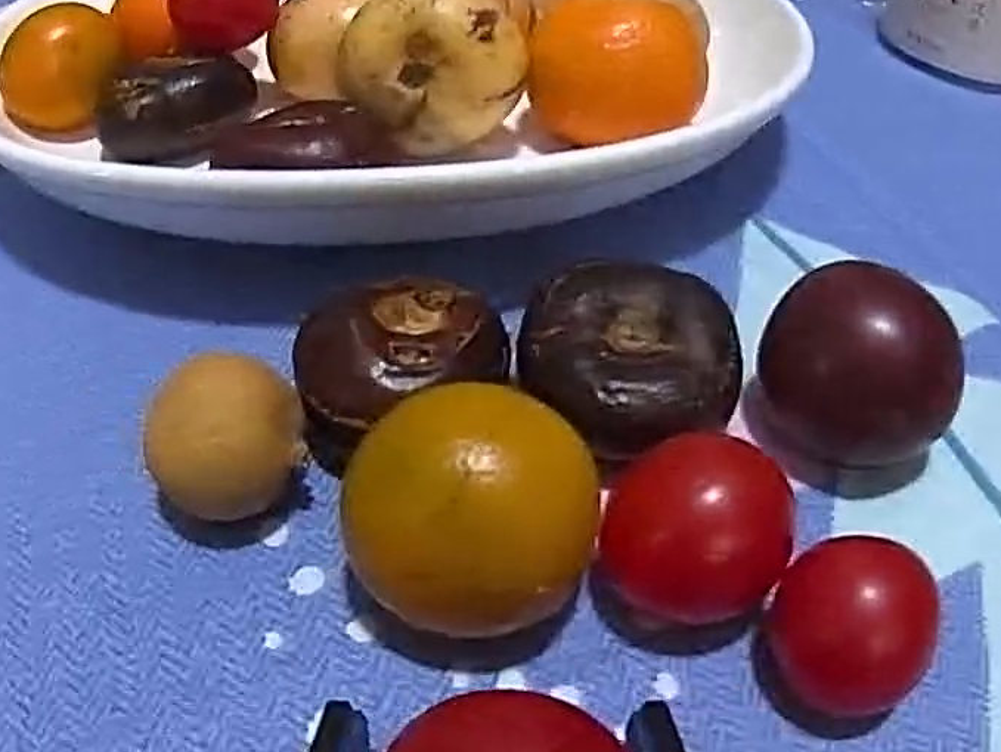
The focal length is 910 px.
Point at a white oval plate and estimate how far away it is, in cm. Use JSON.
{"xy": [741, 120], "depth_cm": 18.1}
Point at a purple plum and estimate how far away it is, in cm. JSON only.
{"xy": [860, 364], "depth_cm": 14.6}
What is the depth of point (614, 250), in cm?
20.8
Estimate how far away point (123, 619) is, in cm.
14.1
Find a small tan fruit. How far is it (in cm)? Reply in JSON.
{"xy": [225, 438], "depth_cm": 13.9}
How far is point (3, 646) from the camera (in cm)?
13.6
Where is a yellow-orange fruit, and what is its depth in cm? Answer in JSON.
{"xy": [468, 507], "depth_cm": 11.9}
